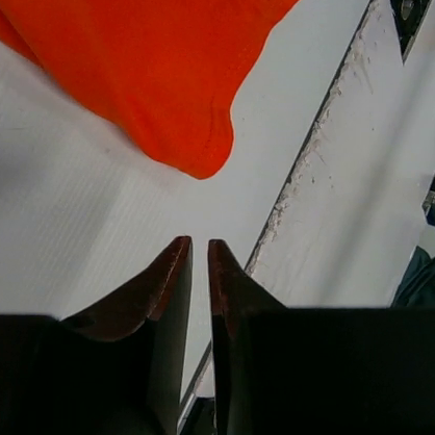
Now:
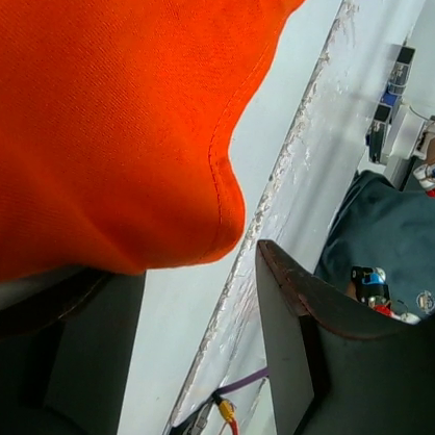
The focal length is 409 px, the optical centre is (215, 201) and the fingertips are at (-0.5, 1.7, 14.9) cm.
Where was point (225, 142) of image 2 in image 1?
[226, 100]
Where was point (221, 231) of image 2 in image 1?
[208, 151]
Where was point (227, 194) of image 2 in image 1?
[220, 130]
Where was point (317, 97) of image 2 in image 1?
[333, 123]
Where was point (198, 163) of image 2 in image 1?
[200, 101]
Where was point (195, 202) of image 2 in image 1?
[192, 121]
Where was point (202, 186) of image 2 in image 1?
[200, 114]
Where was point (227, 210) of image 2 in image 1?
[216, 140]
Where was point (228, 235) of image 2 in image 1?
[214, 154]
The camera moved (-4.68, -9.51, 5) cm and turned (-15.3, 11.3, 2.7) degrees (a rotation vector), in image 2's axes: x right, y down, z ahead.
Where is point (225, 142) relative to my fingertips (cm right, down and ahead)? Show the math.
In image 1: (226, 100)
Lens distortion: small
Corrected for the turn = (226, 100) rotated by (15.3, -11.3, -2.7) degrees = (133, -29)
Parallax in y = -29 - 142 = -171 px
Pixels from centre = -29 - 201 = -230 px
Depth = (focal length × move down - pixels from centre × move ahead) / parallax = (409 × (-9.51) - (-230) × 5) / (-171) = (-3889.59 - (-1150)) / (-171) = -2739.59 / (-171) = 16.0 cm
Right of the camera = (x - centre x) × depth / focal length = (225 - 215) × 16.0 / 409 = 0.4 cm
Down from the camera = (y - centre y) × depth / focal length = (142 - 201) × 16.0 / 409 = -2.3 cm
From the fingertips = (right, down, depth) - fingertips = (0.4, -2.3, 16.0) - (-0.5, 1.7, 14.9) = (0.9, -4.0, 1.1) cm
Between the fingers? no
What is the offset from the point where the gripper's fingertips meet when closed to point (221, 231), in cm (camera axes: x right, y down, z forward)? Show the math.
In image 1: (208, 151)
Lens distortion: small
Corrected for the turn = (208, 151) rotated by (15.3, -11.3, -2.7) degrees = (117, 33)
Parallax in y = 33 - 231 = -198 px
Pixels from centre = 33 - 201 = -168 px
Depth = (focal length × move down - pixels from centre × move ahead) / parallax = (409 × (-9.51) - (-168) × 5) / (-198) = (-3889.59 - (-840)) / (-198) = -3049.59 / (-198) = 15.4 cm
Right of the camera = (x - centre x) × depth / focal length = (221 - 215) × 15.4 / 409 = 0.2 cm
Down from the camera = (y - centre y) × depth / focal length = (231 - 201) × 15.4 / 409 = 1.1 cm
From the fingertips = (right, down, depth) - fingertips = (0.2, 1.1, 15.4) - (-0.5, 1.7, 14.9) = (0.7, -0.6, 0.5) cm
Between the fingers? maybe
